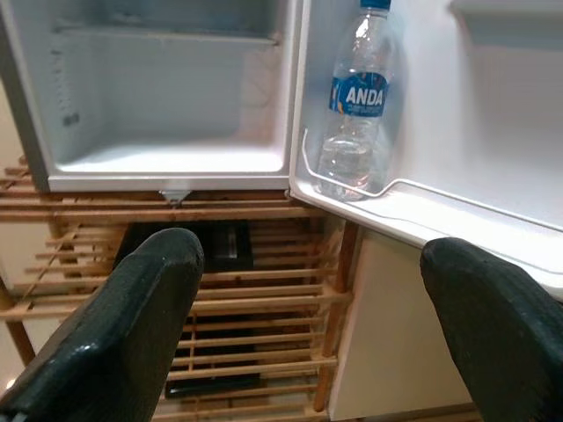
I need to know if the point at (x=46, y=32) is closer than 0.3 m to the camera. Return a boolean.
False
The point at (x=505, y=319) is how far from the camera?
0.066 m
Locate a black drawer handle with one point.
The camera can't see the black drawer handle from here.
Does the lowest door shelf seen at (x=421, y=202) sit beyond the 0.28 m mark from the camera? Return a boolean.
True
